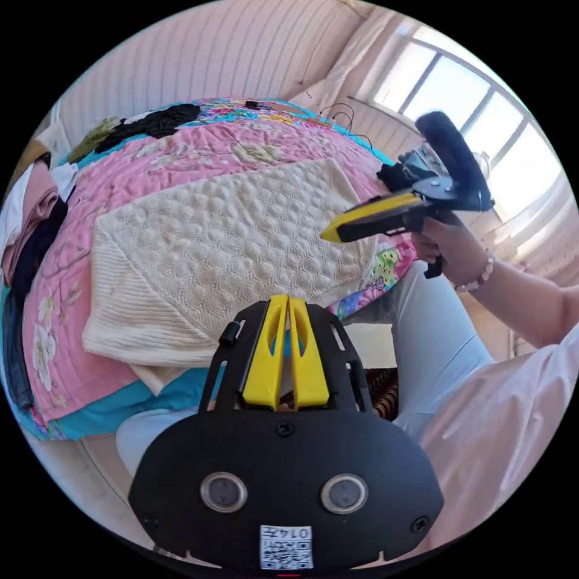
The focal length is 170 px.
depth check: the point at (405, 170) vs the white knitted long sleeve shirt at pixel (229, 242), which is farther The point at (405, 170)
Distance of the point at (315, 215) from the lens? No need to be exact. About 27 centimetres
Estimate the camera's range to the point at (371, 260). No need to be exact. About 28 centimetres
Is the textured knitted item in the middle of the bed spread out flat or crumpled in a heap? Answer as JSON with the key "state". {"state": "spread out flat"}
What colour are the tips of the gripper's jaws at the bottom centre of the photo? Yellow
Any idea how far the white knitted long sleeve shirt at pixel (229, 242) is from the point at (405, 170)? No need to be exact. About 53 centimetres
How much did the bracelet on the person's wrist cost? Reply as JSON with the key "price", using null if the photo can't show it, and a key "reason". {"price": null, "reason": "The photo doesn't show what the bracelet cost, so I can't tell."}
